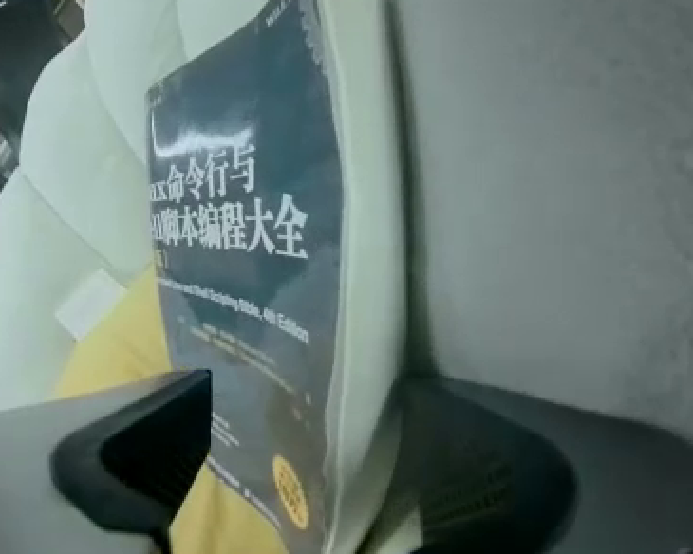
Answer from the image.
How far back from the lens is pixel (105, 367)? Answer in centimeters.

24.8

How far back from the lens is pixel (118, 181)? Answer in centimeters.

27.4

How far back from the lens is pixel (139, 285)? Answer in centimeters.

30.7

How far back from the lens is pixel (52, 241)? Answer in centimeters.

27.6

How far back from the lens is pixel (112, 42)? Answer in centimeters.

18.1

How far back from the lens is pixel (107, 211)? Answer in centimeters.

28.7

